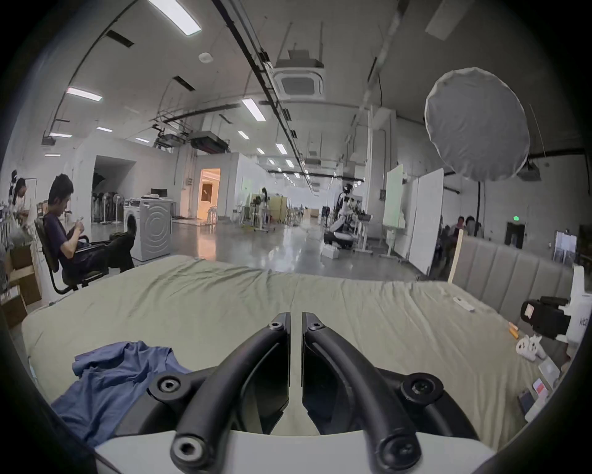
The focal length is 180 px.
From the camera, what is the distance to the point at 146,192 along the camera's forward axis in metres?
5.007

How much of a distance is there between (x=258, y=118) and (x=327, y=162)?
4.095 meters

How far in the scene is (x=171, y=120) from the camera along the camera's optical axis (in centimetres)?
410.1

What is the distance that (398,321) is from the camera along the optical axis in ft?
1.787

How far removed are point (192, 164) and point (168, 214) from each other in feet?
19.161

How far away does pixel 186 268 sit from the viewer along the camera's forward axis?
834 millimetres

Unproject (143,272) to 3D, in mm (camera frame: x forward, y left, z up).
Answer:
(669, 788, -179)

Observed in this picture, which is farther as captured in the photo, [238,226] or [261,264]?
[238,226]

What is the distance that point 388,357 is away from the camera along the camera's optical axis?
0.373 meters

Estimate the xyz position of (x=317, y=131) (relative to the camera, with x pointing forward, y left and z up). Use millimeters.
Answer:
(6692, -929, 4616)

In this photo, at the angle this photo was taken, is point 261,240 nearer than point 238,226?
Yes

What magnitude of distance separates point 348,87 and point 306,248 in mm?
4994

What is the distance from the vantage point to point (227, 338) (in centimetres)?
41.7

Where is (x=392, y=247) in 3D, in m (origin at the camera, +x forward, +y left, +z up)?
(4.126, -2.500, -0.252)

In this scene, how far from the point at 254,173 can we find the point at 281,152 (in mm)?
1559

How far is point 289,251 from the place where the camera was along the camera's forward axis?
3487 mm

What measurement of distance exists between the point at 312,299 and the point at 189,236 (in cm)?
425.6

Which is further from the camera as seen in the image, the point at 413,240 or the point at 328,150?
the point at 328,150

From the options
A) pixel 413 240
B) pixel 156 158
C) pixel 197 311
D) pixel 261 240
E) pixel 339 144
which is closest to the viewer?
pixel 197 311

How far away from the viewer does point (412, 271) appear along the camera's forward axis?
2662 millimetres

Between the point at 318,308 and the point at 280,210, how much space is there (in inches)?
263.03

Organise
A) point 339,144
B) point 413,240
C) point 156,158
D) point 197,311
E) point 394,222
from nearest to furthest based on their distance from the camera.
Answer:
point 197,311, point 413,240, point 394,222, point 156,158, point 339,144

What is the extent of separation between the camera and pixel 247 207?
6.699 meters
